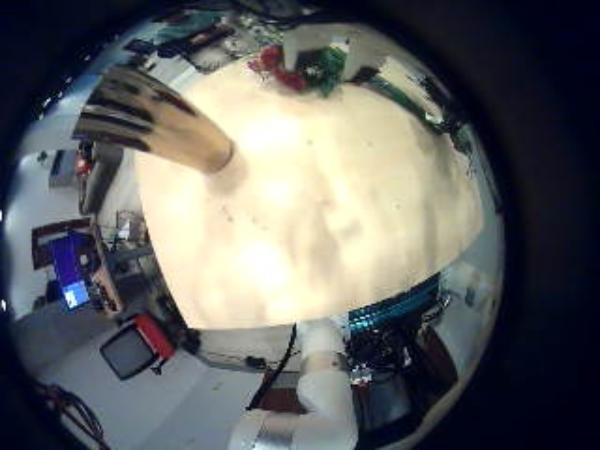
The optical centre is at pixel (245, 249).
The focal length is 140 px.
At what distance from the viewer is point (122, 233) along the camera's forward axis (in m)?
1.368

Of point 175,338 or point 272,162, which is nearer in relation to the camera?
point 272,162

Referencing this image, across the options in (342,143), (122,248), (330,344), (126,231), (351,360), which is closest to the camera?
(342,143)

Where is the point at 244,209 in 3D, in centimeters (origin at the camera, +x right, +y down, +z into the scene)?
(-0.7, -8.5, 28.8)

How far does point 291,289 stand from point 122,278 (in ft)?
7.091

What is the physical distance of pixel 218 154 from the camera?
0.770ft

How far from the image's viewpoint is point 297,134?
8.56 inches

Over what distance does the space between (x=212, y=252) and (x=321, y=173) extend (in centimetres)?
29.0

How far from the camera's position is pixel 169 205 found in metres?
0.360

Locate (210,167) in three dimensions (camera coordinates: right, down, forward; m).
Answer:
(-0.076, -0.169, 0.258)

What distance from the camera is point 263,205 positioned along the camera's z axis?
27.3cm

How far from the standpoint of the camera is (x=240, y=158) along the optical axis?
0.877ft

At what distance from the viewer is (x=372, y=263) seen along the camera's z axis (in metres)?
0.216

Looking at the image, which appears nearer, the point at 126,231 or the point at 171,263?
the point at 171,263

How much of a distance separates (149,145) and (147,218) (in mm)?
349

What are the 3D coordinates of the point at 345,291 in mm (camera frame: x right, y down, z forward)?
(201, 86, 245)

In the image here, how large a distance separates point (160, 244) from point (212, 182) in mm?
263

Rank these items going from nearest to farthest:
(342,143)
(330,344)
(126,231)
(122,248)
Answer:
(342,143), (330,344), (126,231), (122,248)

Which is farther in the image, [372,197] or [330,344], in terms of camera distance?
[330,344]

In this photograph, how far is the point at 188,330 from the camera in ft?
4.898

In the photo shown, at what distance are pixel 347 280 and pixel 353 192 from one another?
17.1 centimetres

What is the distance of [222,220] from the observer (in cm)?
31.1

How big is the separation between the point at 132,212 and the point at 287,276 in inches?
85.44
